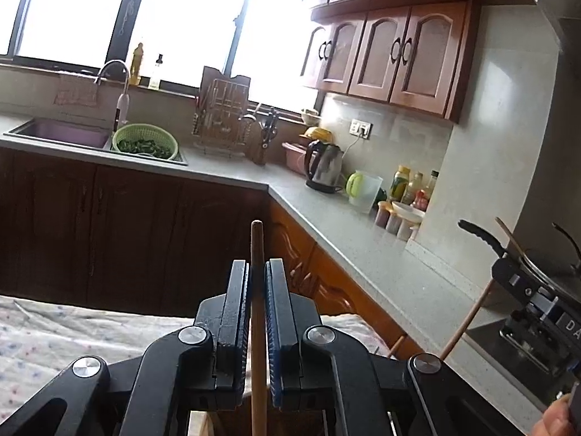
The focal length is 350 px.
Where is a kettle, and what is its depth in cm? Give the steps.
Location: (321, 158)
Edge pixels: (304, 165), (341, 167)
Size in pixels = √((341 − 304)² + (167 − 165)²) = 37 px
Physical size ≈ 18.1 cm
Distance from the camera = focal length × physical size ÷ size in pixels = 350 × 18.1 ÷ 37 = 171.2 cm
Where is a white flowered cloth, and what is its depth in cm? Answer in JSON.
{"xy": [7, 345], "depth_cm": 37.1}
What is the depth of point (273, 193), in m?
1.420
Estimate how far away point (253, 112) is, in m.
1.779
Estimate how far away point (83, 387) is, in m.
0.058
